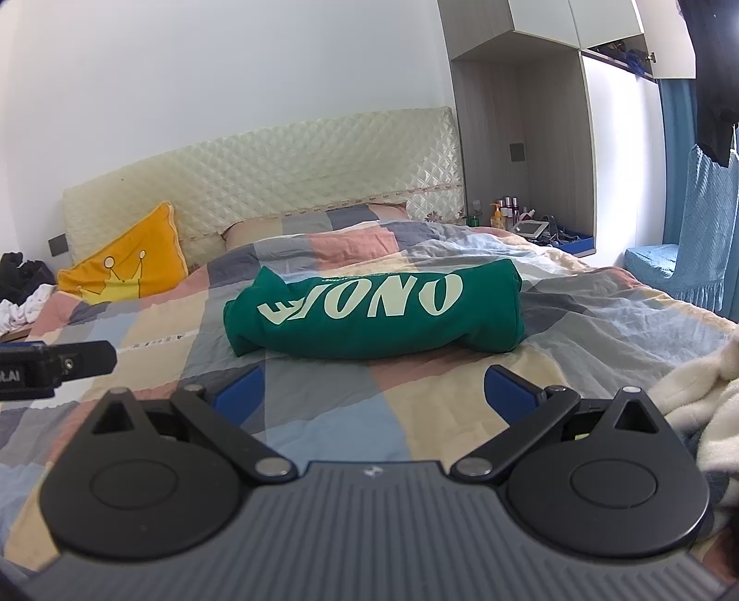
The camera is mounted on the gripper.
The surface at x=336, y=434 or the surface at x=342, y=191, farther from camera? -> The surface at x=342, y=191 is deeper.
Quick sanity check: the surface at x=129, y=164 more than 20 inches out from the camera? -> Yep.
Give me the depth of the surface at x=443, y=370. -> It's about 18.7 inches away.
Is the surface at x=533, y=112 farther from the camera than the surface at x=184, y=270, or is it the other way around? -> It's the surface at x=533, y=112.
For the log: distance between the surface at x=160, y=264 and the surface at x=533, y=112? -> They're about 69.2 inches apart.
